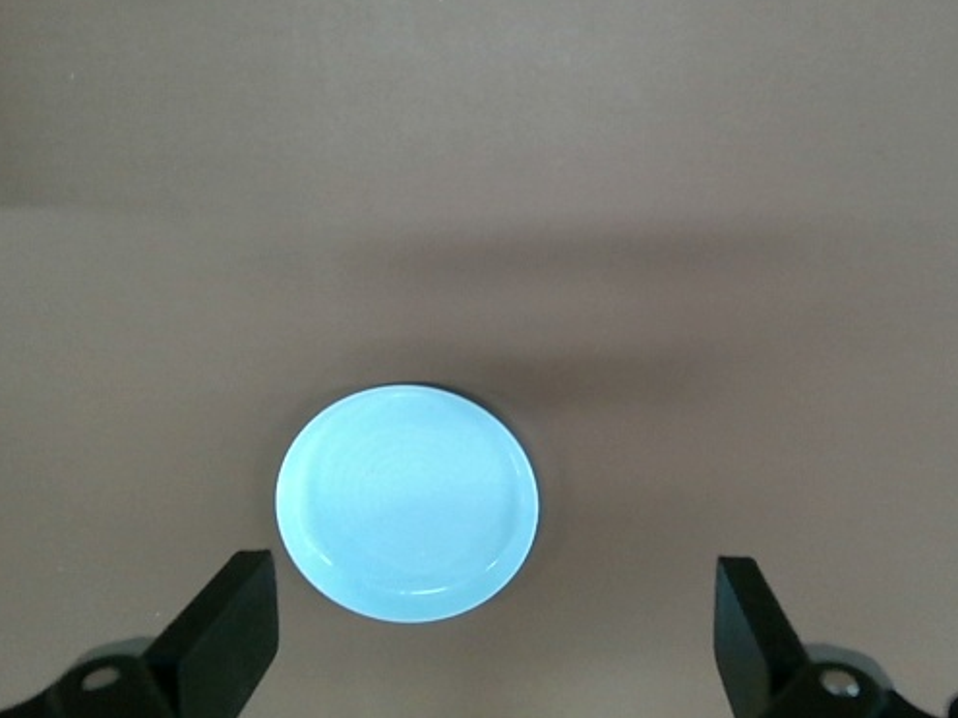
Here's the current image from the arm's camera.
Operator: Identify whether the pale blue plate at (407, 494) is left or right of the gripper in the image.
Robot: Left, that's it.
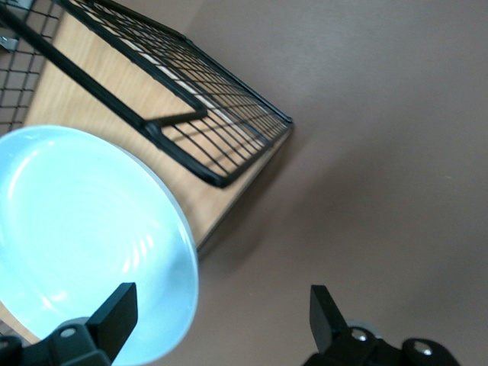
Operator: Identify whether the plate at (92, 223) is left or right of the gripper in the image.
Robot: Left, that's it.
